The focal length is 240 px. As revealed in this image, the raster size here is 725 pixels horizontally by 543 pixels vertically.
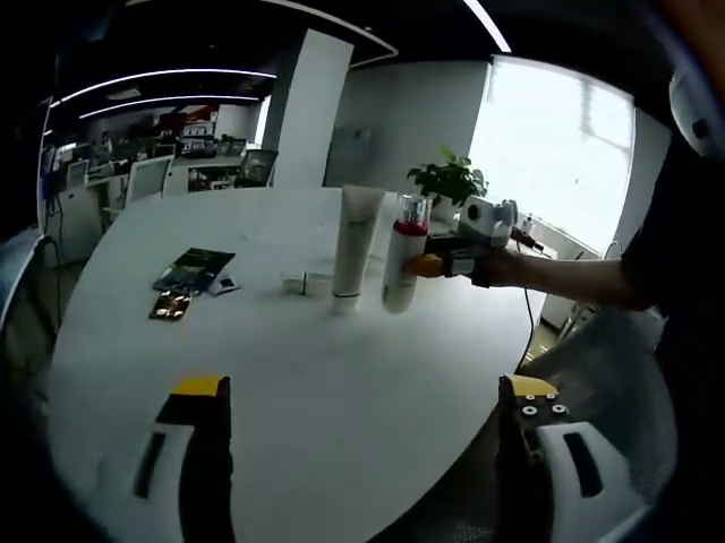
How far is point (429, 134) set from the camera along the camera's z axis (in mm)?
2496

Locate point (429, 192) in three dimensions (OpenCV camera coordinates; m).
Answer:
(0.285, -0.359, 1.021)

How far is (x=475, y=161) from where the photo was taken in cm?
227.6

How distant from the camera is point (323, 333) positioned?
31.1 centimetres

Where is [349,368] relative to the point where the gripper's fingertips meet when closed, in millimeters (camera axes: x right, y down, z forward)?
(-19, 65, 144)

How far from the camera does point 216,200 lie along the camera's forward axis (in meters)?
0.737

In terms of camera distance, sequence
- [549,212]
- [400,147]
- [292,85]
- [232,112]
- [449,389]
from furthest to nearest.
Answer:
[232,112]
[400,147]
[292,85]
[549,212]
[449,389]

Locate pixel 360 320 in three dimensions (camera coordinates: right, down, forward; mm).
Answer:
(-10, 73, 351)

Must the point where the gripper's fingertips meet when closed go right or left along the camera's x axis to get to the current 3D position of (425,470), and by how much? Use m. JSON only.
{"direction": "right", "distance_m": 0.058}

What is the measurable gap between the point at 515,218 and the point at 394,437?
319mm

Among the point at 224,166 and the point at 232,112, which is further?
the point at 232,112

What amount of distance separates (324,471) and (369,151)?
359.2cm

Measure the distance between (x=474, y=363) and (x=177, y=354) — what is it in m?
0.400

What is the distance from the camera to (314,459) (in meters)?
0.160

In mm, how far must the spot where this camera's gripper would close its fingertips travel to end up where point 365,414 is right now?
133

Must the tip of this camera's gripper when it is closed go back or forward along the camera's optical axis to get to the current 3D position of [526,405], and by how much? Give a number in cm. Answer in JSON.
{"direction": "back", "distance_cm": 5.6}

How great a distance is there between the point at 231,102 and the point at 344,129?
10.949ft

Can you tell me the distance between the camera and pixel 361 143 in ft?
10.176

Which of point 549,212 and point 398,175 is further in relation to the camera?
point 398,175

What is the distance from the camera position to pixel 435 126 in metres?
2.412

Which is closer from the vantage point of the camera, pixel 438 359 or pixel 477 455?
pixel 477 455

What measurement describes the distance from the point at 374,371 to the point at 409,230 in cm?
17.6

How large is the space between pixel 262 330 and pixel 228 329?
48 millimetres

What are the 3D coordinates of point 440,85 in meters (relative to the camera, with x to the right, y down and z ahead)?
(0.908, -2.322, 2.200)

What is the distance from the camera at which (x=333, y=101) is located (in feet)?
8.146

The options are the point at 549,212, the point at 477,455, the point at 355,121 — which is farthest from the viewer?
the point at 355,121

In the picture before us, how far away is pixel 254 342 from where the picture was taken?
0.265 metres
